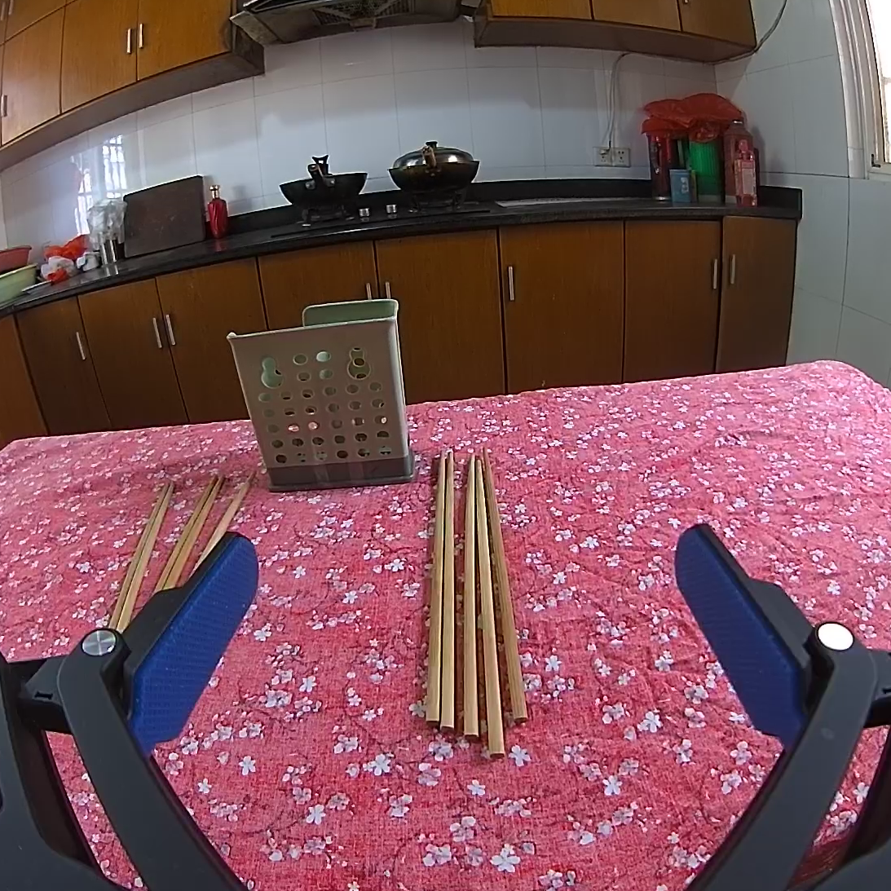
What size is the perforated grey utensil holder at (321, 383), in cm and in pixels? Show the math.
Actual span ≈ 15.5 cm
Edges: (311, 306), (330, 487)
Span in pixels = √((330 − 311)² + (487 − 306)²) = 182 px
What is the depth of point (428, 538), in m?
0.34
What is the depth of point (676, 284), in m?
1.60
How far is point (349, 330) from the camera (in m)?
0.36
